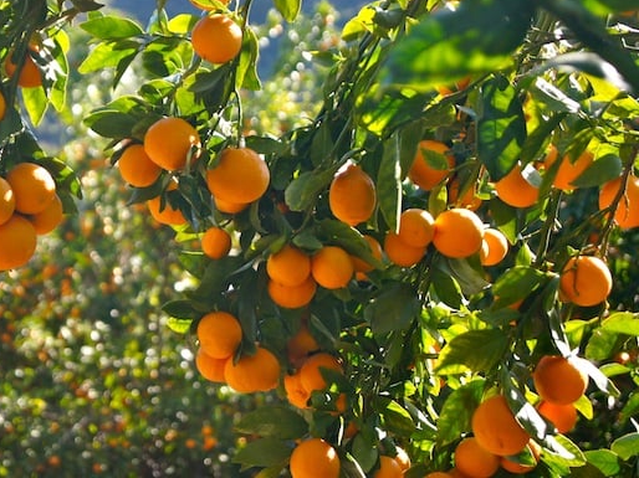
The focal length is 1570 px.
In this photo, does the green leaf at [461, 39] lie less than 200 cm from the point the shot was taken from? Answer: yes
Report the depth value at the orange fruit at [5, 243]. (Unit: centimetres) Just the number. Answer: 177.3
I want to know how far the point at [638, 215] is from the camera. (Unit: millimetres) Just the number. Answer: 1775
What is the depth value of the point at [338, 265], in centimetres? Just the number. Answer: 174.3
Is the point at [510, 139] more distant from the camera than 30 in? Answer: yes
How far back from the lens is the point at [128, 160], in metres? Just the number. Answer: 1.862
